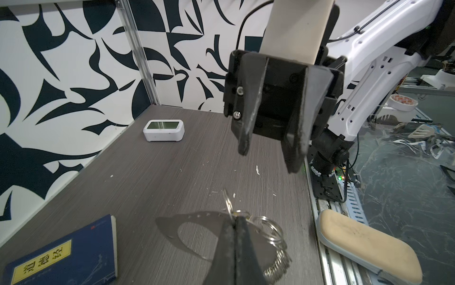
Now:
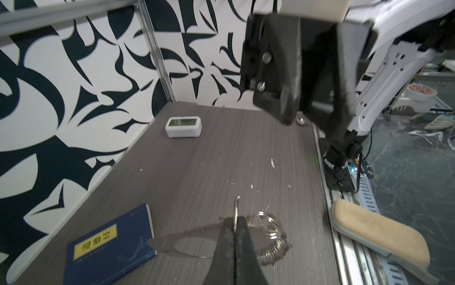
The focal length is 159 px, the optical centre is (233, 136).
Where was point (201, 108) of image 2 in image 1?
[185, 112]
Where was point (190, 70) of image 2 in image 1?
[175, 72]
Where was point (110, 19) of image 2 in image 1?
[85, 11]
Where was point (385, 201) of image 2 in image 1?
[373, 211]
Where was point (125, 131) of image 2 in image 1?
[98, 133]
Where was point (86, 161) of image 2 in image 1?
[45, 165]
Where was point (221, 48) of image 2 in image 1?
[207, 50]
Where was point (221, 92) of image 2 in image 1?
[207, 96]
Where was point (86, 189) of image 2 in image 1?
[43, 197]
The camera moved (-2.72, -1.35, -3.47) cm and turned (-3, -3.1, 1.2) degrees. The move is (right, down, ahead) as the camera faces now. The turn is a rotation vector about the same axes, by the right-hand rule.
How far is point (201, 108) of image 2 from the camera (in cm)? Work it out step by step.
Same point in image 1: (185, 112)
Lens distortion: small
Without the rotation = (185, 112) rotated by (3, 3.1, -1.2) degrees = (193, 105)
Parallax in x = 193 - 201 = -8 px, too small to triangulate
Depth ~ 80.2 cm
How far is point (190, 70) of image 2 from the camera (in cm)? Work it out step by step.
Same point in image 1: (175, 72)
Lens distortion: small
Without the rotation = (175, 72) rotated by (3, 3.1, -1.2) degrees = (182, 65)
Parallax in x = 182 - 190 = -8 px, too small to triangulate
Depth ~ 78.0 cm
